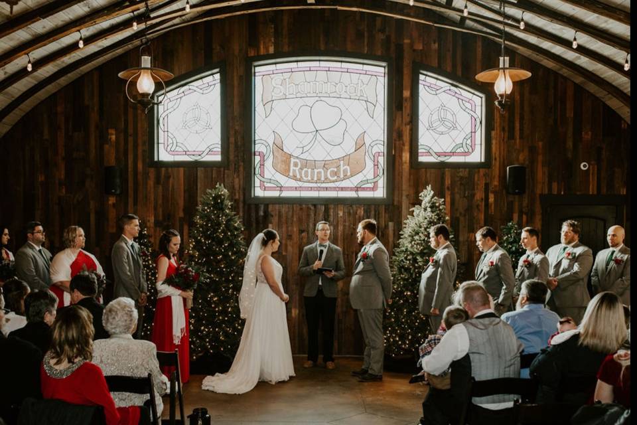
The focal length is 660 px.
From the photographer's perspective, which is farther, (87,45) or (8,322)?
(87,45)

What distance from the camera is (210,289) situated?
26.7 feet

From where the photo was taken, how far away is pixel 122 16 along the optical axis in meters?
8.41

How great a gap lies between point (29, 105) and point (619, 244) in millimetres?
8062

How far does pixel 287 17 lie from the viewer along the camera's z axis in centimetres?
952

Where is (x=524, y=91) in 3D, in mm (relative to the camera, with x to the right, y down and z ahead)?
(2952, -1726, 9508)

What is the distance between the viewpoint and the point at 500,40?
899 cm

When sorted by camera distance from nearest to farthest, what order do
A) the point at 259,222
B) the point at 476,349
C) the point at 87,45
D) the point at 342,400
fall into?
the point at 476,349
the point at 342,400
the point at 87,45
the point at 259,222

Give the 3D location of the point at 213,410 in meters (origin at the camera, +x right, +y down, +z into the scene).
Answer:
(-0.99, 1.88, 6.31)

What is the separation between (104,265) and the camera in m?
9.47

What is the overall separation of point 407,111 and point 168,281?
4345 mm

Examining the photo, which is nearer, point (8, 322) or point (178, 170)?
point (8, 322)

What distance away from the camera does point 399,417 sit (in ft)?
20.2

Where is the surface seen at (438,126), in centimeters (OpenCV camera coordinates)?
(174, -124, 958)

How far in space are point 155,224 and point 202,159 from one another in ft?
3.75

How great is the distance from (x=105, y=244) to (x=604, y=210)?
714 centimetres

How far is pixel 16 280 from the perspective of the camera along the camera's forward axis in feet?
17.1

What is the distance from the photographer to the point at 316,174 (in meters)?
9.55

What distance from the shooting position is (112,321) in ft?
13.9

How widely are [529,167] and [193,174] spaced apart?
4798 millimetres

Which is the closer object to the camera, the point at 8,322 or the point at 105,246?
the point at 8,322

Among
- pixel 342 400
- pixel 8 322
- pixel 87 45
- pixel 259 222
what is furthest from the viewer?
pixel 259 222

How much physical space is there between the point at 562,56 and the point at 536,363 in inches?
236
